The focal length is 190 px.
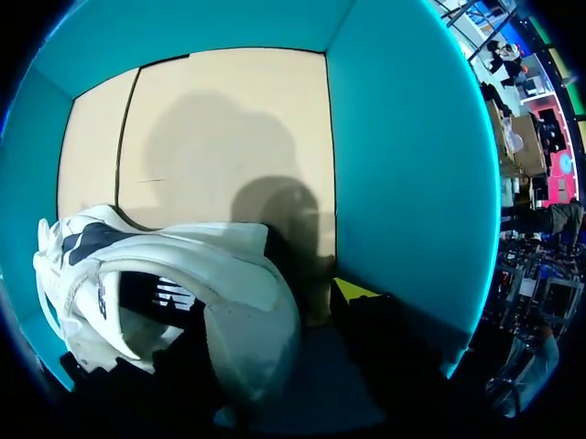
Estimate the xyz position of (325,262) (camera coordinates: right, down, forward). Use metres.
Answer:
(0.025, 0.046, 0.165)

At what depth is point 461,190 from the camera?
4.8cm

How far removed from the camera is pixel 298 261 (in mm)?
160

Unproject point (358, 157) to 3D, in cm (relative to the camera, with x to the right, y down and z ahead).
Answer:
(4.1, -3.5, 12.1)

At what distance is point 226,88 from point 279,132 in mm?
67

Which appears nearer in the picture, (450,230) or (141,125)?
(450,230)

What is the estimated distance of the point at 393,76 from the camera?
0.073 metres

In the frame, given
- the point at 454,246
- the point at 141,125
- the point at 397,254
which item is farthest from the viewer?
the point at 141,125

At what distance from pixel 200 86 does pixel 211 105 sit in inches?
1.10

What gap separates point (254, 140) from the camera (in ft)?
0.489

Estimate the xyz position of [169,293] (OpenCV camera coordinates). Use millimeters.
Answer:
(-101, 66, 120)

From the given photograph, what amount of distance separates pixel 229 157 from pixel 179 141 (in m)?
0.049

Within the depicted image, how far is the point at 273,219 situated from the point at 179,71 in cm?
17.8

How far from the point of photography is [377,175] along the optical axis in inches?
3.99

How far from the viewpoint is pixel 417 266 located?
0.071 metres

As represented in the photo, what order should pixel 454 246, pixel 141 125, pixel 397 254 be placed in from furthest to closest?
1. pixel 141 125
2. pixel 397 254
3. pixel 454 246

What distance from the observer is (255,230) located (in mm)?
134

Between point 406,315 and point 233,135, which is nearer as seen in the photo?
point 406,315

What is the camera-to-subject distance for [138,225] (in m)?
0.132

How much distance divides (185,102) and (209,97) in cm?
2.3

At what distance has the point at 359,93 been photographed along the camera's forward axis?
0.109 m

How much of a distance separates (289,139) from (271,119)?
24 mm

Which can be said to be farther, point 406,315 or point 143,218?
point 143,218
